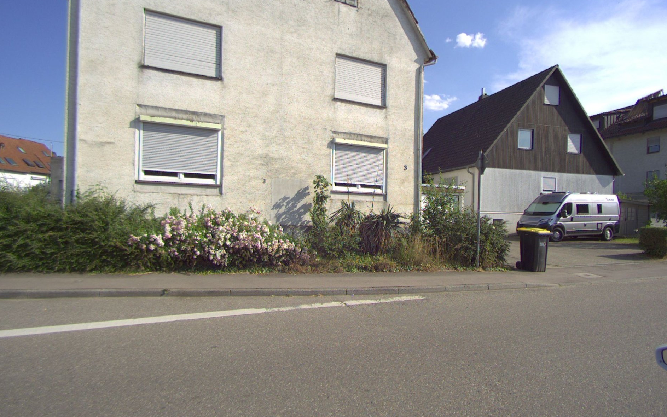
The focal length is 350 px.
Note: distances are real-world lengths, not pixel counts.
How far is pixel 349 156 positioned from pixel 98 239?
7.01 metres

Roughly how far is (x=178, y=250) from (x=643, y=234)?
1579 centimetres

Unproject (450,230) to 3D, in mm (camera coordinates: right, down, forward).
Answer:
(3020, 553, 8968)

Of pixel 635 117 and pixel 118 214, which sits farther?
pixel 635 117

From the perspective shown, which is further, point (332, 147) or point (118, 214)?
point (332, 147)

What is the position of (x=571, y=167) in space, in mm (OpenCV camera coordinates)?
(15270, -2542, 22286)

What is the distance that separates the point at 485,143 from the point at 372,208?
1437 centimetres

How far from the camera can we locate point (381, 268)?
769 centimetres

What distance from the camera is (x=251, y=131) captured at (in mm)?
9766

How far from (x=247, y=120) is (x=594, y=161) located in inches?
924

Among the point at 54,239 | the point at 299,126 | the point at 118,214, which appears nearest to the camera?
the point at 54,239

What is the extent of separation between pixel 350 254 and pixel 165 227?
3973 mm

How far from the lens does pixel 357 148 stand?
36.6ft

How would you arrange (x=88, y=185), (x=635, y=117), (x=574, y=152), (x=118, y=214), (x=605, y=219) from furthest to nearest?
(x=635, y=117)
(x=574, y=152)
(x=605, y=219)
(x=88, y=185)
(x=118, y=214)

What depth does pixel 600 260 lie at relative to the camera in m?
11.1

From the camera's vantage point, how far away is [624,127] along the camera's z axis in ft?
103

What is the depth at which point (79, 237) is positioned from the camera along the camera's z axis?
693 centimetres

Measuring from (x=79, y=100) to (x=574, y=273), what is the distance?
41.0ft

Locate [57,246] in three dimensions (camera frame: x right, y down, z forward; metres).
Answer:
(-5.39, 0.72, 6.82)

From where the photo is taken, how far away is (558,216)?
17789 millimetres

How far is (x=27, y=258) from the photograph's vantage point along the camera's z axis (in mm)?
6646

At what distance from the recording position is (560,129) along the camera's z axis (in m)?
21.8
